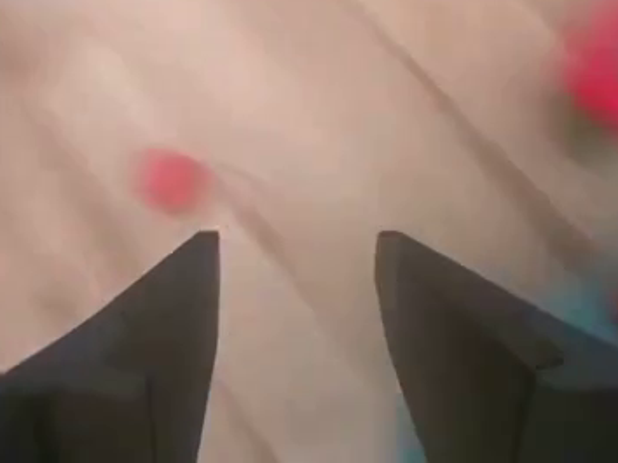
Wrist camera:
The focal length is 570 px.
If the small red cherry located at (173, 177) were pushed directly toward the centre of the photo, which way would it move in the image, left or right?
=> right
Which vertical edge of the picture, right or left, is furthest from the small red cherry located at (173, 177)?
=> right
